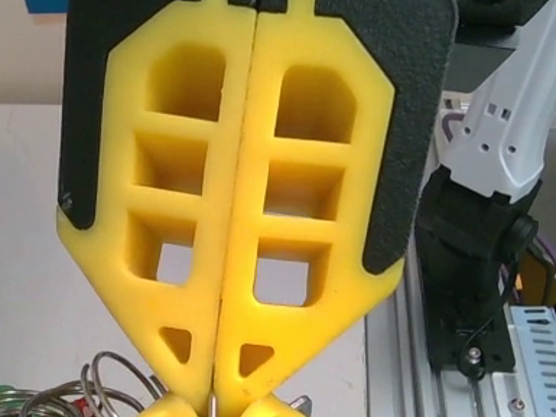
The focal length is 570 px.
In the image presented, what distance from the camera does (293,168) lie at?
0.080 metres

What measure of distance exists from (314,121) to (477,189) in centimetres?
39.5

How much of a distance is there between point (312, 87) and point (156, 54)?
0.022 m

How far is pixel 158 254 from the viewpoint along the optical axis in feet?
0.303

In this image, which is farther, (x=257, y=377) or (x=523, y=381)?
(x=523, y=381)

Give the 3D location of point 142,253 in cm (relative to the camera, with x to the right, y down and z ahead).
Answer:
(-2.1, 0.7, 8.7)

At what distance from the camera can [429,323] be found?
53.5cm

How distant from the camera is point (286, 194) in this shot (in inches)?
3.41

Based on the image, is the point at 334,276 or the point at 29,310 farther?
the point at 29,310

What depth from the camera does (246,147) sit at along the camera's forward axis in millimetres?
78

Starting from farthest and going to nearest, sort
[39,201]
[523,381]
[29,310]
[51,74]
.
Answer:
[51,74] > [39,201] > [29,310] > [523,381]

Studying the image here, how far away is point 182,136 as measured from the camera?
0.079m

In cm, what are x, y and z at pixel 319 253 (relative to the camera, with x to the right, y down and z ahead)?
(0.6, 0.7, 8.5)

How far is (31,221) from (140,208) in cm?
62.1

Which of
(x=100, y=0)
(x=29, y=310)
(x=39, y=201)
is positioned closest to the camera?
(x=100, y=0)

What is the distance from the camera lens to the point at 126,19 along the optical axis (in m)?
0.076

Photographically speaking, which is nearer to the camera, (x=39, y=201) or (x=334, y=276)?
(x=334, y=276)

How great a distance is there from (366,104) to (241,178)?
0.063 ft

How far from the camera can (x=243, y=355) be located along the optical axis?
3.41 inches

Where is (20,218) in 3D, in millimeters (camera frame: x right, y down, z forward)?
(-303, 12, 641)

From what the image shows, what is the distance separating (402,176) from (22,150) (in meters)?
0.747

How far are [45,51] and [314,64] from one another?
2.641ft

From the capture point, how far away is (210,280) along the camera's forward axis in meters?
0.082
